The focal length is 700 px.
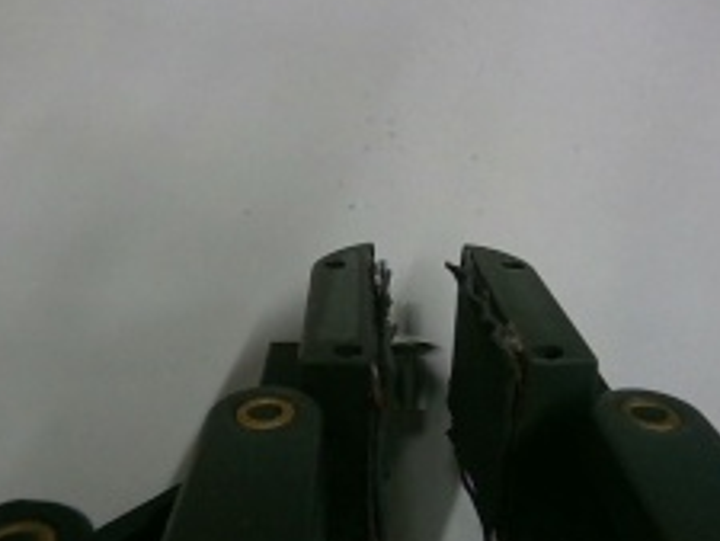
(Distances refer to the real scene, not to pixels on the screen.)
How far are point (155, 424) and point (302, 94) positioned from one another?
0.070 m

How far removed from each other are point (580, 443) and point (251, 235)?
0.225 feet

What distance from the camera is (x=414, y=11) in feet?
0.499

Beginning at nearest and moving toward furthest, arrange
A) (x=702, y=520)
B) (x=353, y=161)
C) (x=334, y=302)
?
(x=702, y=520)
(x=334, y=302)
(x=353, y=161)

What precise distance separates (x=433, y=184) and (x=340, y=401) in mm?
67

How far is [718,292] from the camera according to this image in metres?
0.126

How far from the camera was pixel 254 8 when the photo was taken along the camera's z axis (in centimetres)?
14.7

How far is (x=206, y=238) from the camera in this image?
0.119m

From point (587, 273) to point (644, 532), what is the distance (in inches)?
2.86

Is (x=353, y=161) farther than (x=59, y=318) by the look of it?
Yes

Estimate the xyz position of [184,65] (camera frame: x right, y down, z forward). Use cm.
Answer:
(-3.5, -4.0, 13.7)

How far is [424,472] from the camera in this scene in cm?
10.4

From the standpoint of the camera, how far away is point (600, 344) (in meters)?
0.119

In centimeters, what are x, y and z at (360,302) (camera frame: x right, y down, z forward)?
(0.0, 0.4, 8.4)

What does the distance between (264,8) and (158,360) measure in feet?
0.266

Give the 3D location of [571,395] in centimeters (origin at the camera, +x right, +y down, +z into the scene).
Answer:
(2.2, 1.3, 7.3)

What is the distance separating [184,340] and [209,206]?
0.026 meters

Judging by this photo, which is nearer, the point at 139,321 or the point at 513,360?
the point at 513,360

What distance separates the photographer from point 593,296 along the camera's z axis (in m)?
0.123

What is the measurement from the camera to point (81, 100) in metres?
0.130

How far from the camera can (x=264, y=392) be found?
7.0cm

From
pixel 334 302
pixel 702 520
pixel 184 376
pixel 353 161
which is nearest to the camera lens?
pixel 702 520

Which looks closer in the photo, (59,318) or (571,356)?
(571,356)
